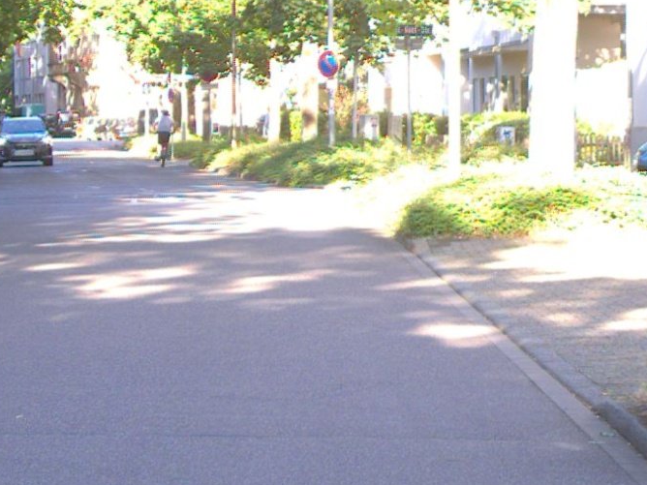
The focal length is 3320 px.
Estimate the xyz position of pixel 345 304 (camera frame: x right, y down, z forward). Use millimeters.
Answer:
(177, 489, 26345)

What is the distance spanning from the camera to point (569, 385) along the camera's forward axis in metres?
19.3

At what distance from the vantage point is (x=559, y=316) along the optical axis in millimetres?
24803

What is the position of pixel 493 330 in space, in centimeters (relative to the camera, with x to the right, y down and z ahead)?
(121, 63, 2365)

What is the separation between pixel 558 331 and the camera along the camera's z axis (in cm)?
2341

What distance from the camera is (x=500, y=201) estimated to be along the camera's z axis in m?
37.0

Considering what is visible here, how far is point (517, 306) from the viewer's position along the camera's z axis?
2609 centimetres

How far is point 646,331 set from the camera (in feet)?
76.0

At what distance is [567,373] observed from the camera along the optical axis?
20.0 metres

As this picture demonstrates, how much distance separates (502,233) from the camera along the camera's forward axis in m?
36.3

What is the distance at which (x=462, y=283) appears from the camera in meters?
29.5
